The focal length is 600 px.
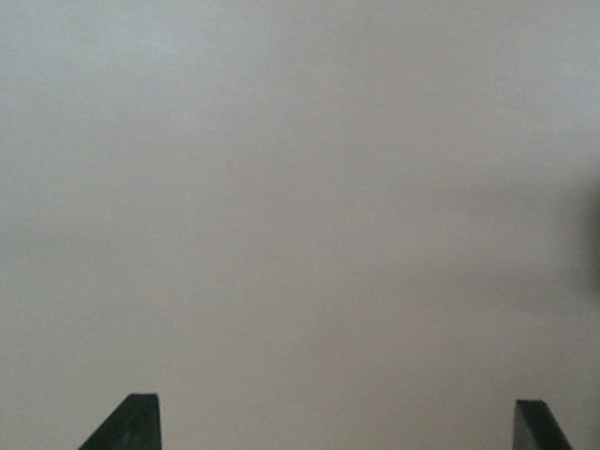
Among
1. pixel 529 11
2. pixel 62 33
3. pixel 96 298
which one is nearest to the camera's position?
pixel 529 11

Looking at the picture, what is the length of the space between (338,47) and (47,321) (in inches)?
14.94

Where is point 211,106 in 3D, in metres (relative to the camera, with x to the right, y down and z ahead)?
(-0.078, -0.108, 0.555)

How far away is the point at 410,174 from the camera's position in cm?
55.1

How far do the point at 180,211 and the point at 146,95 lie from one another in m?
0.110

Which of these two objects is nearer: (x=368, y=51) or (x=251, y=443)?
(x=368, y=51)

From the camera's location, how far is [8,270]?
602 millimetres

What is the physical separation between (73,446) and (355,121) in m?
0.425

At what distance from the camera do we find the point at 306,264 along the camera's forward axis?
0.577 metres

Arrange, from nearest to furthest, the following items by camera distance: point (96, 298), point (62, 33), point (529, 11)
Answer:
point (529, 11) → point (62, 33) → point (96, 298)

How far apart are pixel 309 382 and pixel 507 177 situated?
0.908 feet

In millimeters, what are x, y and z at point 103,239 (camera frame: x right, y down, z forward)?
(-182, 13, 589)

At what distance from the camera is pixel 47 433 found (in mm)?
633

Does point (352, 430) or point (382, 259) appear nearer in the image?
point (382, 259)

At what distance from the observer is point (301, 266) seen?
0.577 m

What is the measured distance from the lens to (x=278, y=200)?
567mm

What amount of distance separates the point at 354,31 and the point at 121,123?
8.91 inches

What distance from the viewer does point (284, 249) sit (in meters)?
0.576

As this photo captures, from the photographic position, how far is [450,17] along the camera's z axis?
0.521 meters

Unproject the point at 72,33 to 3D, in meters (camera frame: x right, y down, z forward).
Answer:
(-0.200, -0.170, 0.553)

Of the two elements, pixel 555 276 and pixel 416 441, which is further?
pixel 416 441

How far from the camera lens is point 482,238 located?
0.557 metres

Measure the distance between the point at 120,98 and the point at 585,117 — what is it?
1.399 feet
